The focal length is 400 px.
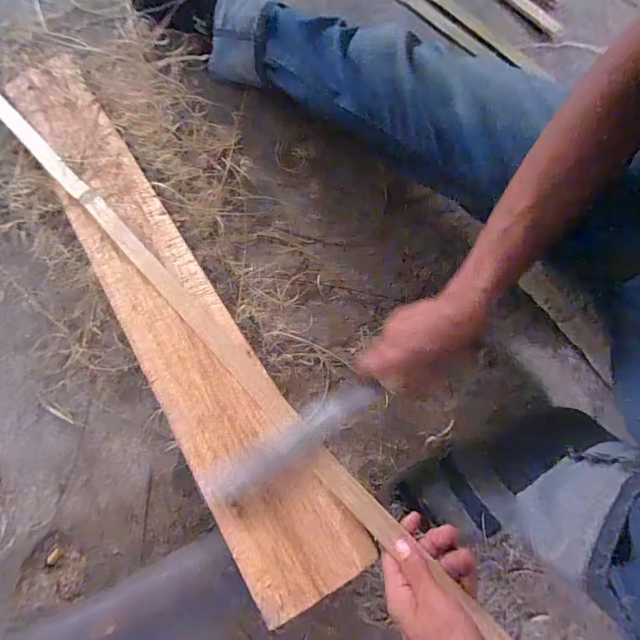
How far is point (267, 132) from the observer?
2.060 ft

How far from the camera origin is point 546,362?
0.534 meters

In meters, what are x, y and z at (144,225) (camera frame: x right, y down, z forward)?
(-0.223, -0.121, 0.508)

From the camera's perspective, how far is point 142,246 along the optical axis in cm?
49.6

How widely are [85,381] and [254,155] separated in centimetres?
40.1

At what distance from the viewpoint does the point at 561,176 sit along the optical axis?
1.162ft

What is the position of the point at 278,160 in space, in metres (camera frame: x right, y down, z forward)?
(-0.065, -0.247, 0.617)

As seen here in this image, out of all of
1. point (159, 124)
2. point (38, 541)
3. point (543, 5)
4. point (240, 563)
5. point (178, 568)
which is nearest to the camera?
point (240, 563)

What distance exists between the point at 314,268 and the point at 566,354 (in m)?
0.355

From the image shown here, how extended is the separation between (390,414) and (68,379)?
42.6cm

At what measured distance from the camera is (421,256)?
570mm

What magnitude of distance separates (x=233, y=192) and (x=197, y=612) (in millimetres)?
526

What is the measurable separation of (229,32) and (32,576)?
775mm

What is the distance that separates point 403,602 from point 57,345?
20.22 inches

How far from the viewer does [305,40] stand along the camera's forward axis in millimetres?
542

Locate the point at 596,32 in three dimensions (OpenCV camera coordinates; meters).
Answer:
(0.449, -0.469, 0.647)

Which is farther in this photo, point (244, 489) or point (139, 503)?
point (139, 503)

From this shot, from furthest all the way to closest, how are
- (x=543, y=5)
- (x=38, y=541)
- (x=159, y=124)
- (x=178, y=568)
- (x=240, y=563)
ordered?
(x=543, y=5) > (x=159, y=124) > (x=38, y=541) > (x=178, y=568) > (x=240, y=563)

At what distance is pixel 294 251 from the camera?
584mm

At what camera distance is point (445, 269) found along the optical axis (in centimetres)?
55.7

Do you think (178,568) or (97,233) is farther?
(97,233)

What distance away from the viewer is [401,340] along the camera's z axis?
16.37 inches

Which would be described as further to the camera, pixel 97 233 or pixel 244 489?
pixel 97 233
